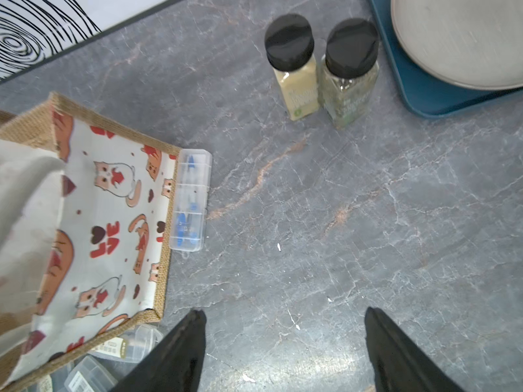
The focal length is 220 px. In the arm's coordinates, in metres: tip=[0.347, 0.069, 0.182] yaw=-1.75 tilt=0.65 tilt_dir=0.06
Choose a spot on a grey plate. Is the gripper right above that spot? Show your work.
Grey plate: pixel (494, 40)
Spot straight below the gripper: (312, 265)
Offset right in the picture ≈ 0.204 m
Offset up in the picture ≈ 0.234 m
Picture right, in the arm's axes = (cos(yaw), sin(yaw)) = (cos(-1.75), sin(-1.75)) = (-0.178, -0.984)
Picture up, in the arm's axes = (-sin(yaw), cos(yaw)) = (0.984, -0.178)
Move = offset right × picture right + offset up × picture up = 0.204 × (-0.178, -0.984) + 0.234 × (0.984, -0.178) = (0.194, -0.242) m
Goal = tip + move = (0.347, 0.069) + (0.194, -0.242) = (0.541, -0.173) m
Length of the move = √(0.194² + (-0.242)²) = 0.310 m
Lined up (within 0.02 m)? 0.310 ≥ 0.02, so no
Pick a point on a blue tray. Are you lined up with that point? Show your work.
Blue tray: pixel (437, 91)
Spot straight below the gripper: (312, 265)
Offset right in the picture ≈ 0.146 m
Offset up in the picture ≈ 0.188 m
Picture right, in the arm's axes = (cos(yaw), sin(yaw)) = (cos(-1.75), sin(-1.75)) = (-0.178, -0.984)
Picture up, in the arm's axes = (-sin(yaw), cos(yaw)) = (0.984, -0.178)
Move = offset right × picture right + offset up × picture up = 0.146 × (-0.178, -0.984) + 0.188 × (0.984, -0.178) = (0.159, -0.177) m
Goal = tip + move = (0.347, 0.069) + (0.159, -0.177) = (0.506, -0.108) m
Length of the move = √(0.159² + (-0.177)²) = 0.238 m
Lined up (within 0.02 m)? 0.238 ≥ 0.02, so no
